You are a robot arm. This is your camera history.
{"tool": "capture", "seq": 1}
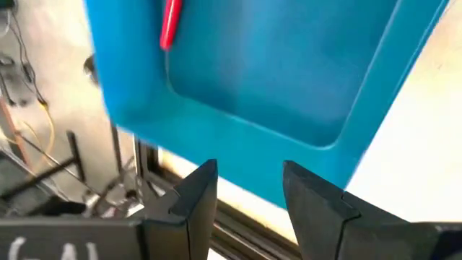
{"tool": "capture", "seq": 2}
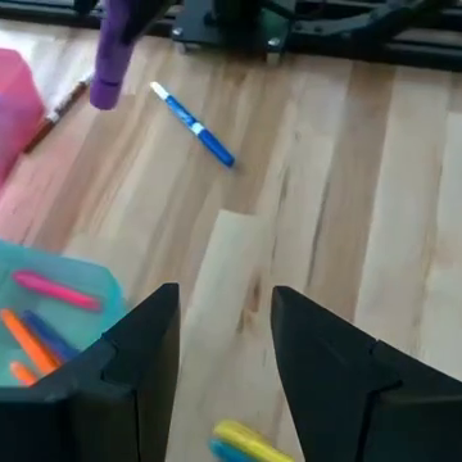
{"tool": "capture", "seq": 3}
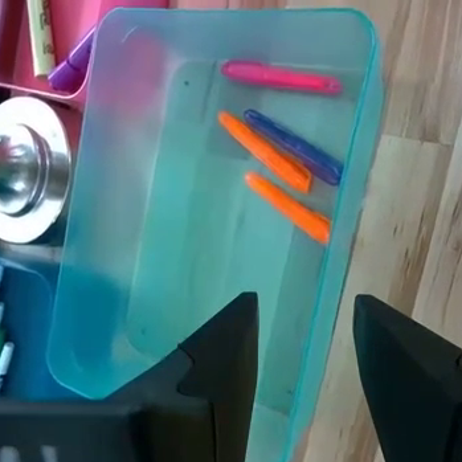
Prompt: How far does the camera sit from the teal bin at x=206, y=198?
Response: Approx. 32.0 cm

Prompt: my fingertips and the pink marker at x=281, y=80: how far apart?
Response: Approx. 21.4 cm

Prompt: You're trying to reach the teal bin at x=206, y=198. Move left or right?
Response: Left

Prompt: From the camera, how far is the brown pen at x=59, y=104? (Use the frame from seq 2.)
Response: Approx. 45.5 cm

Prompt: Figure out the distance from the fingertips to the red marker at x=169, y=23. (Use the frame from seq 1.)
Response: Approx. 15.4 cm

